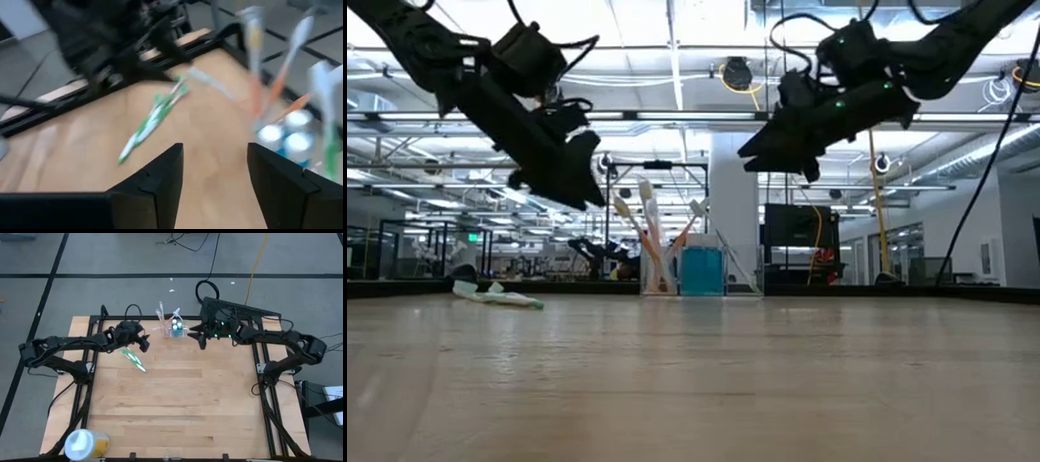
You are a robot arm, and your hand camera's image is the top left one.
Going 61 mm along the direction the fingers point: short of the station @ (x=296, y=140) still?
yep

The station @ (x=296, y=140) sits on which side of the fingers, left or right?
The station @ (x=296, y=140)? right.

